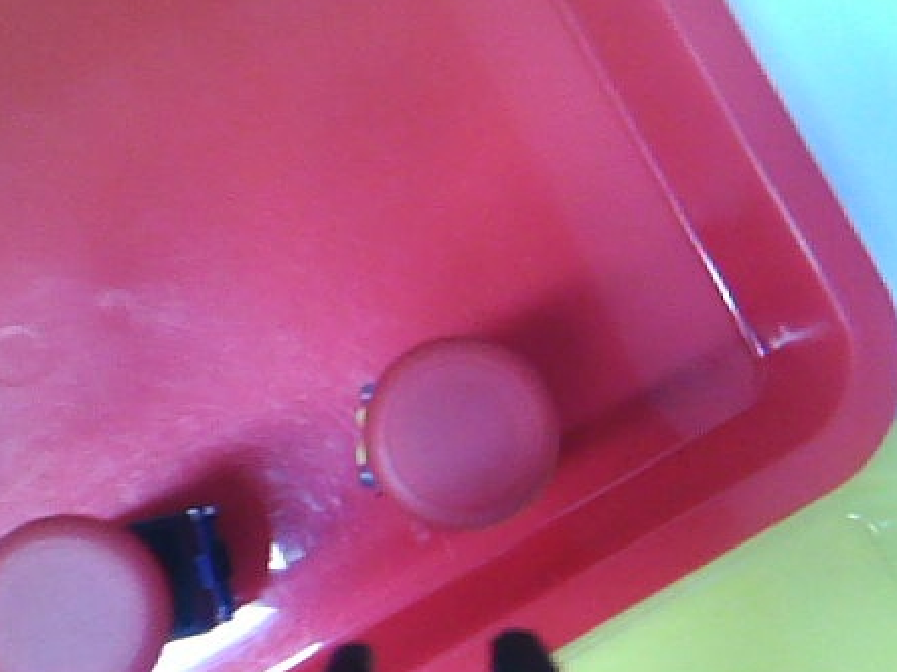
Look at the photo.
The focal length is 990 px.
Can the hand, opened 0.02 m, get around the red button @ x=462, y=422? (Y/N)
N.

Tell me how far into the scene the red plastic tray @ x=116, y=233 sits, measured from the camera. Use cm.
Approximately 25.9 cm.

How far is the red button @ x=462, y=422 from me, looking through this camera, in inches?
Approximately 7.4 in.

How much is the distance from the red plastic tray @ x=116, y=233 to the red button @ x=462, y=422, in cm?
Approximately 12.3 cm.

